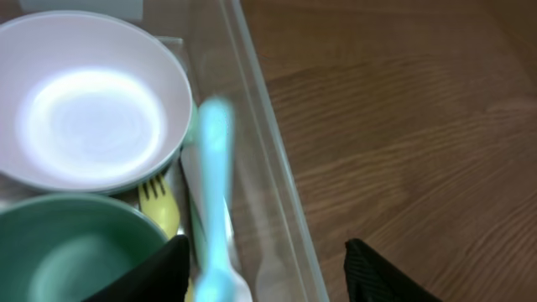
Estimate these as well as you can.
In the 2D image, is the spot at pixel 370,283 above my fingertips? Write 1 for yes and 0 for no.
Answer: 0
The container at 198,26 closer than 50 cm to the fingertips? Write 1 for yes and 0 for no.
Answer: 1
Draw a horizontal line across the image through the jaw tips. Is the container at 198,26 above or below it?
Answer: above
